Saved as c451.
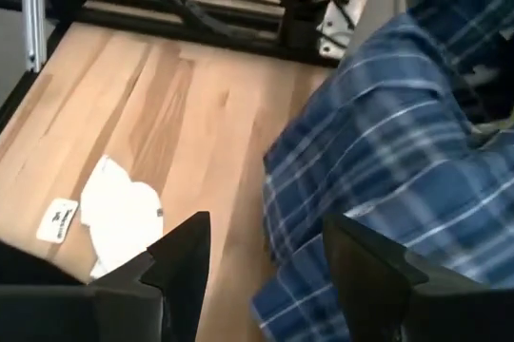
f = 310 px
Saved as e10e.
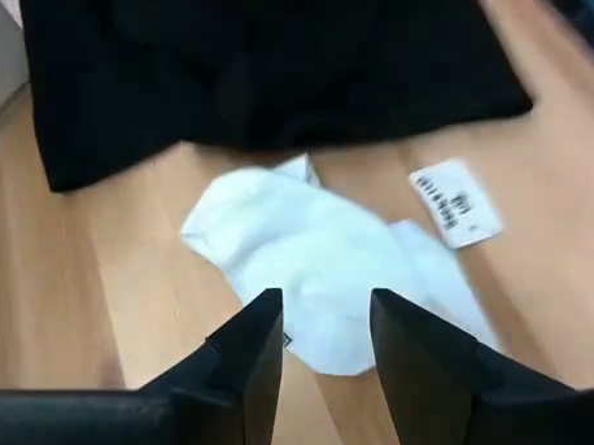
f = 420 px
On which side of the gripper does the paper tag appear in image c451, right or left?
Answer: left
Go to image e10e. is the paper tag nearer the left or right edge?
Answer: right
